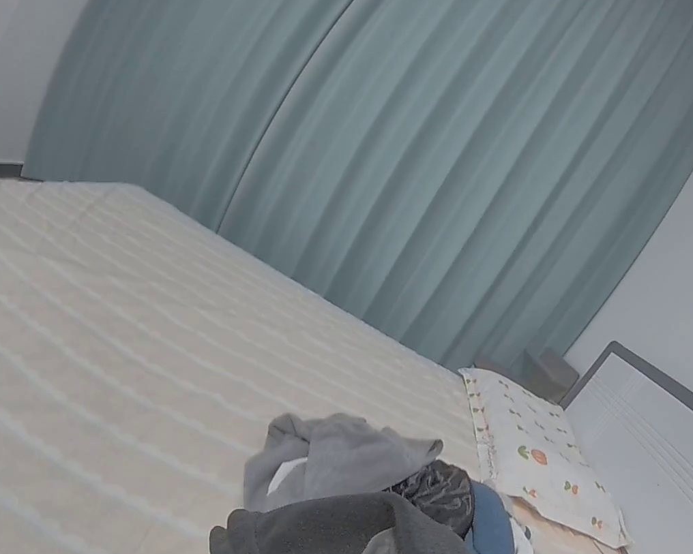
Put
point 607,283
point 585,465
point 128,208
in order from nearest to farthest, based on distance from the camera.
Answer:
point 585,465 → point 128,208 → point 607,283

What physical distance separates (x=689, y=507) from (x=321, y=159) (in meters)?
1.711

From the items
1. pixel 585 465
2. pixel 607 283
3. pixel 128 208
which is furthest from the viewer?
pixel 607 283

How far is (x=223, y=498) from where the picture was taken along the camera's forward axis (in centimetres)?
36.9

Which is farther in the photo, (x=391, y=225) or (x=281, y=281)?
(x=391, y=225)

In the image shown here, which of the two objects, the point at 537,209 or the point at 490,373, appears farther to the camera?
the point at 537,209

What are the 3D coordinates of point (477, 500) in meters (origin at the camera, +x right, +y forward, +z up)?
(0.187, 0.428, -0.328)

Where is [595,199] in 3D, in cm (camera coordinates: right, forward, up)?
(106.8, 133.2, 39.5)

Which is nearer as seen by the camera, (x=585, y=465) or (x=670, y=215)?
(x=585, y=465)

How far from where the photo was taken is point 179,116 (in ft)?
5.344

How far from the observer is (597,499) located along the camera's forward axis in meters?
0.601

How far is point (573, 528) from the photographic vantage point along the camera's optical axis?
556 mm

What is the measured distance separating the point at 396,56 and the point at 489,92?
41.2cm

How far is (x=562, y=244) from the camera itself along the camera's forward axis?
1396 mm

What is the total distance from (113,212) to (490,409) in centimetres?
128.8

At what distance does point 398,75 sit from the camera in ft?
4.669

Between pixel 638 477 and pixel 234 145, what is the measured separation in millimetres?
1941

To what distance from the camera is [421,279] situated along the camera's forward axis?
1502mm

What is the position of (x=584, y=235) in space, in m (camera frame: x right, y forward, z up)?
(1.036, 1.368, 0.230)

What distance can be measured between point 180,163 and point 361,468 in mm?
1685

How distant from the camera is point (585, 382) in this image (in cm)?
112.3

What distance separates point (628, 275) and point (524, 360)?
2.103ft

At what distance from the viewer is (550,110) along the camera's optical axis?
4.317 ft
